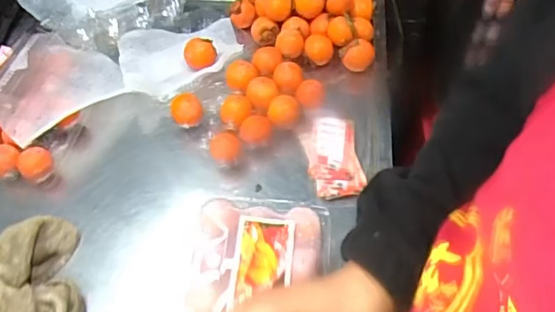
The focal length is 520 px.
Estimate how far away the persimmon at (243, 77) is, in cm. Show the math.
Endpoints: (250, 62), (228, 86)
Physical span ≈ 4.7 cm
Span in the image = √((250 − 228)² + (86 − 62)²) = 33 px
Depth = focal length × physical span / span in the image = 520 × 4.7 / 33 = 74.1 cm
